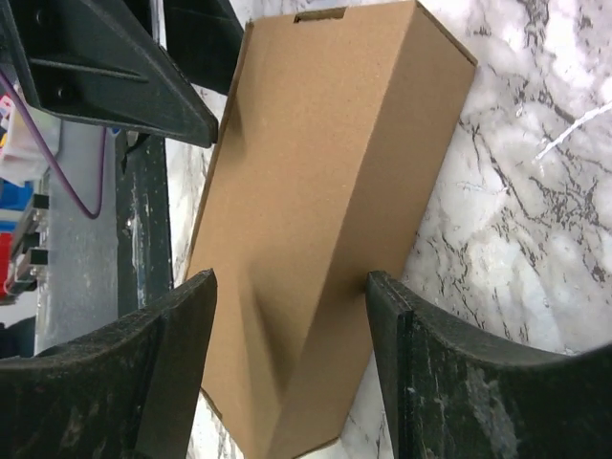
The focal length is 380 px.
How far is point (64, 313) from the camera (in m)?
0.587
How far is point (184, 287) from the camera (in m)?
0.123
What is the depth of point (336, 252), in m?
0.132
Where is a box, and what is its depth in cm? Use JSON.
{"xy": [347, 98], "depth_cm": 13.2}
